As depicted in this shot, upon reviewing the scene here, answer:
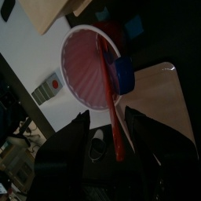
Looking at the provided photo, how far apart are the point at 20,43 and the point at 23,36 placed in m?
0.027

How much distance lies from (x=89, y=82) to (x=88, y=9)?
0.107m

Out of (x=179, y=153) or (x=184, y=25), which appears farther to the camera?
(x=184, y=25)

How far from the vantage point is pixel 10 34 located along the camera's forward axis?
342mm

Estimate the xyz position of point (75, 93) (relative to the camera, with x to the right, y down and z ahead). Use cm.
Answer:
(-4.4, -0.9, 20.6)

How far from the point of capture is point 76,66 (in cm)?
20.7

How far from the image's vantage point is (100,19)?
0.766ft

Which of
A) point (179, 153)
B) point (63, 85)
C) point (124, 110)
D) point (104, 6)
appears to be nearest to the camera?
point (179, 153)

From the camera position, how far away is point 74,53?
0.634ft

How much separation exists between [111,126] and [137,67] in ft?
0.537

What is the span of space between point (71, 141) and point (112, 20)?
186 mm

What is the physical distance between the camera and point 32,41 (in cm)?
32.4

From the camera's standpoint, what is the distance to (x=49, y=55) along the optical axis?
0.324 metres

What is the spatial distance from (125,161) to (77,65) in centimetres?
31.3

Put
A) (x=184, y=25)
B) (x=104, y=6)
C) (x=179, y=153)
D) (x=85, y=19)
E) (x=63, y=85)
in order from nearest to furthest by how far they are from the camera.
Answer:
(x=179, y=153), (x=184, y=25), (x=104, y=6), (x=85, y=19), (x=63, y=85)

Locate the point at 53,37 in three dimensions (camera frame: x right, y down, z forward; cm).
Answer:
(-11.6, -11.4, 29.3)

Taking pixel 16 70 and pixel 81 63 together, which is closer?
pixel 81 63

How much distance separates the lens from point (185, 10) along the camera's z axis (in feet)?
0.601

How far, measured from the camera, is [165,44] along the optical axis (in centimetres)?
21.3

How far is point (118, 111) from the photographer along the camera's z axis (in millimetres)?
326

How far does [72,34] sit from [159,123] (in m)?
0.133

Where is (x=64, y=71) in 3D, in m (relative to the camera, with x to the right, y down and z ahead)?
(-0.056, -0.033, 0.187)

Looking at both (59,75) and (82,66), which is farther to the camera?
(59,75)
